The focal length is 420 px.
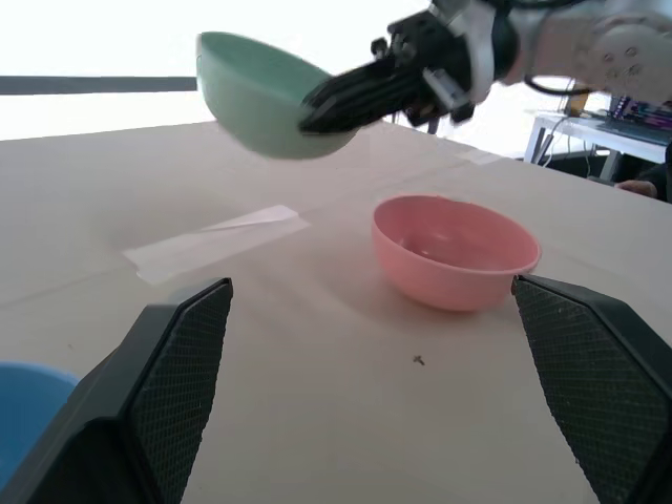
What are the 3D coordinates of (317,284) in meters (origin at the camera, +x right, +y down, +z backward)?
(-0.015, 0.025, -0.336)

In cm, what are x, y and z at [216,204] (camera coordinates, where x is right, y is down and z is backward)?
(-13.0, -5.4, -45.1)

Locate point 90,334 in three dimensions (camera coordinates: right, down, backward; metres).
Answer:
(-0.157, 0.052, -0.263)

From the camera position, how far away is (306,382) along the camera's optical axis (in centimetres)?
24.6

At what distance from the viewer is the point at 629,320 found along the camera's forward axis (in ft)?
0.23

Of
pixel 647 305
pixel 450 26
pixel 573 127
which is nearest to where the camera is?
pixel 450 26

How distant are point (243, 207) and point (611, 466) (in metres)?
0.42

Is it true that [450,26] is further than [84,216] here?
No

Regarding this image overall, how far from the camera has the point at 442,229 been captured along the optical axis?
1.260 feet

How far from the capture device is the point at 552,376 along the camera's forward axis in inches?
3.36

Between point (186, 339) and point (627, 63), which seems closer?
point (186, 339)

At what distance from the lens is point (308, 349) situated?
27.1 centimetres

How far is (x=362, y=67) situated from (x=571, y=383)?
0.25 m

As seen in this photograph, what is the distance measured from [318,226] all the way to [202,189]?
152mm

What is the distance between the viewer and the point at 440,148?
30.71 inches

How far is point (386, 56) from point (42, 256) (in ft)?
1.01

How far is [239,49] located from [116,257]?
203 millimetres

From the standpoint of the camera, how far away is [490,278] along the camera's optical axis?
0.28 m

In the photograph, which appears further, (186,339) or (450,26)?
(450,26)

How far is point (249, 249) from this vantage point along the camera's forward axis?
1.229 feet

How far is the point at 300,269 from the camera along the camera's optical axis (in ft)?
1.16

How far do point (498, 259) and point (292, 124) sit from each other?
203 millimetres

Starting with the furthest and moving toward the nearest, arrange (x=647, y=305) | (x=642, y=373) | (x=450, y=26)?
(x=647, y=305) > (x=450, y=26) > (x=642, y=373)
